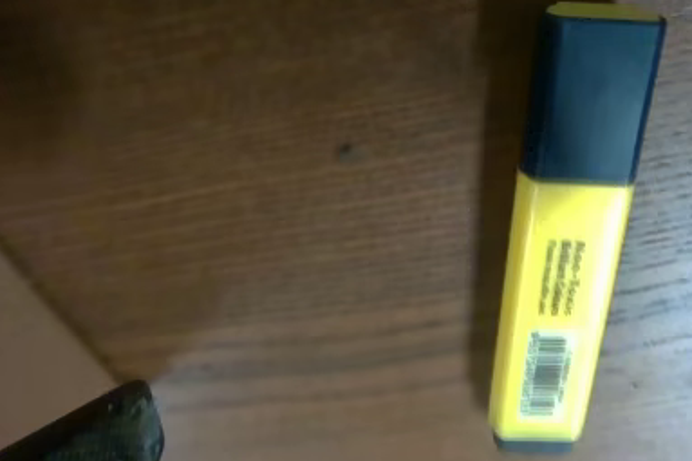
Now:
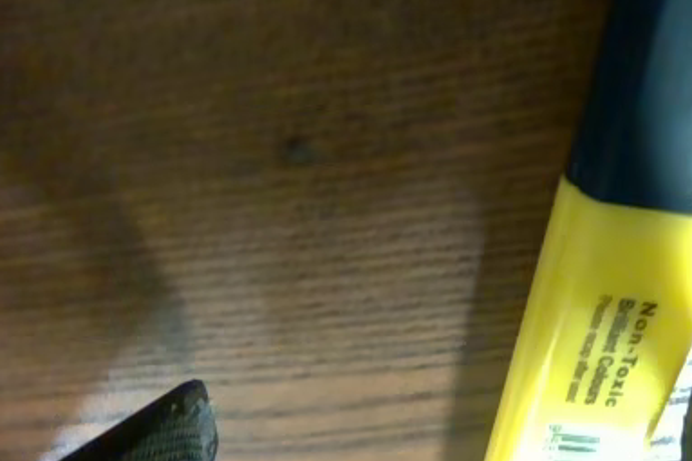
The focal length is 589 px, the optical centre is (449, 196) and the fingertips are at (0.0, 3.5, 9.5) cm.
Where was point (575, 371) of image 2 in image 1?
[541, 293]
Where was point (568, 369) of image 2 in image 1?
[536, 293]
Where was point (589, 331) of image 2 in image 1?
[545, 265]
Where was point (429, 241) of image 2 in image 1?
[435, 211]
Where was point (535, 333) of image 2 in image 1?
[513, 271]
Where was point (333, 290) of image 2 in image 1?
[370, 247]
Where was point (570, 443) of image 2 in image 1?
[546, 345]
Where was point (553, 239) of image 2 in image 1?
[517, 208]
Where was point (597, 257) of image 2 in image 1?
[543, 217]
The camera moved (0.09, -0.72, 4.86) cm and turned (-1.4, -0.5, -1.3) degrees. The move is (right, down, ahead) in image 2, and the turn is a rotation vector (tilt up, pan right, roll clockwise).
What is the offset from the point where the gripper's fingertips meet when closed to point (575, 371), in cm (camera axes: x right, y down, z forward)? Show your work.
Match in image 1: (541, 293)
Lens distortion: small
Without the rotation = (541, 293) rotated by (1.4, 0.5, 1.3) degrees = (544, 281)
Parallax in y = 281 - 371 = -90 px
Pixels from centre = 281 - 196 = 85 px
Depth = (focal length * move down - pixels from centre * move ahead) / parallax = (589 * (-0.72) - 85 * 4.86) / (-90) = (-424.08 - 413.1) / (-90) = -837.18 / (-90) = 9.3 cm
Right of the camera = (x - centre x) * depth / focal length = (575 - 449) * 9.3 / 589 = 2.0 cm
Down from the camera = (y - centre y) * depth / focal length = (371 - 196) * 9.3 / 589 = 2.8 cm
Offset = (right, down, depth) - fingertips = (2.0, 2.8, 9.3) - (0.0, 3.5, 9.5) = (2.0, -0.7, -0.2) cm
Between the fingers? maybe
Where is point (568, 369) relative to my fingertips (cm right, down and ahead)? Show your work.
Match in image 1: (536, 293)
Lens distortion: small
Without the rotation = (536, 293) rotated by (1.4, 0.5, 1.3) degrees = (539, 280)
Parallax in y = 280 - 369 = -89 px
Pixels from centre = 280 - 196 = 84 px
Depth = (focal length * move down - pixels from centre * move ahead) / parallax = (589 * (-0.72) - 84 * 4.86) / (-89) = (-424.08 - 408.24) / (-89) = -832.32 / (-89) = 9.4 cm
Right of the camera = (x - centre x) * depth / focal length = (568 - 449) * 9.4 / 589 = 1.9 cm
Down from the camera = (y - centre y) * depth / focal length = (369 - 196) * 9.4 / 589 = 2.8 cm
Offset = (right, down, depth) - fingertips = (1.9, 2.8, 9.4) - (0.0, 3.5, 9.5) = (1.9, -0.7, -0.1) cm
Between the fingers? yes
